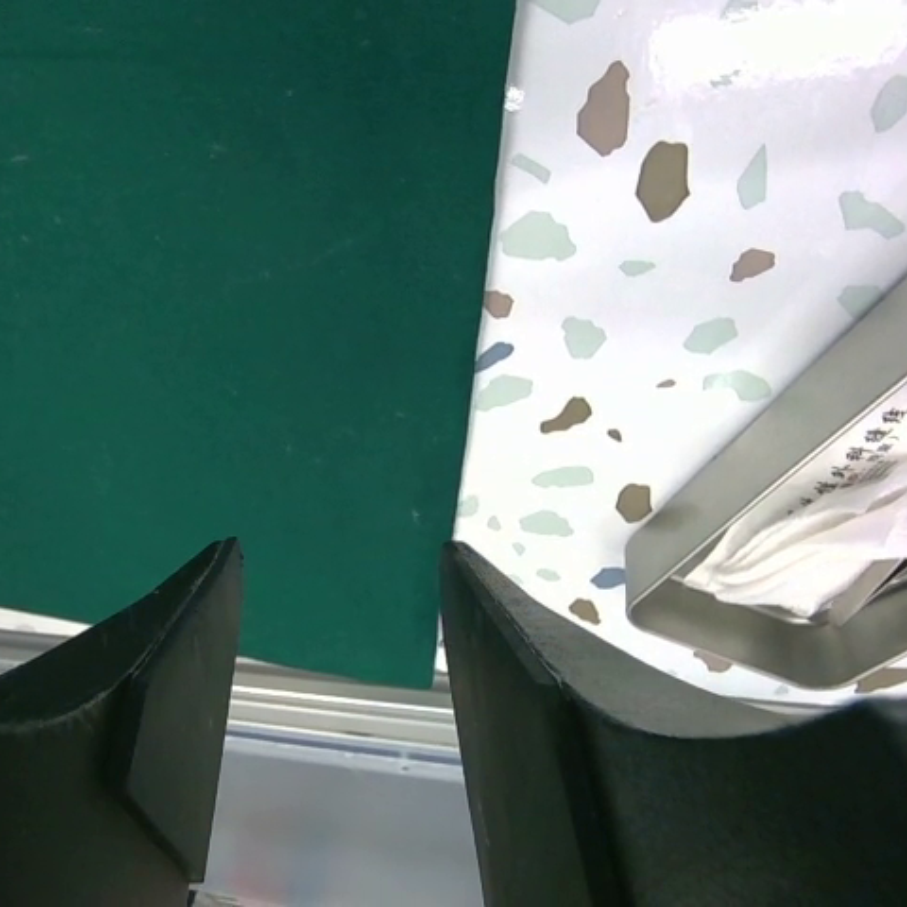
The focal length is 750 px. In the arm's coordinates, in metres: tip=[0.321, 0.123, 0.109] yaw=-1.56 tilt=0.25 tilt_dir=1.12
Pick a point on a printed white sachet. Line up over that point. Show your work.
Printed white sachet: pixel (879, 454)
Where the gripper would land: (416, 297)
Gap right in the picture ≈ 0.138 m
Gap up in the picture ≈ -0.027 m
Picture right, in the arm's axes = (cos(yaw), sin(yaw)) = (cos(-1.56), sin(-1.56)) = (0.011, -1.000)
Picture up, in the arm's axes = (-sin(yaw), cos(yaw)) = (1.000, 0.011)
Move = gap right · picture right + gap up · picture up = 0.138 · (0.011, -1.000) + (-0.027) · (1.000, 0.011) = (-0.025, -0.138) m
New position = tip + move = (0.321, 0.123) + (-0.025, -0.138) = (0.296, -0.015) m
Length of the move = √((-0.025)² + (-0.138)²) = 0.140 m
Lined up before the move (within 0.02 m)? 0.140 ≥ 0.02, so no
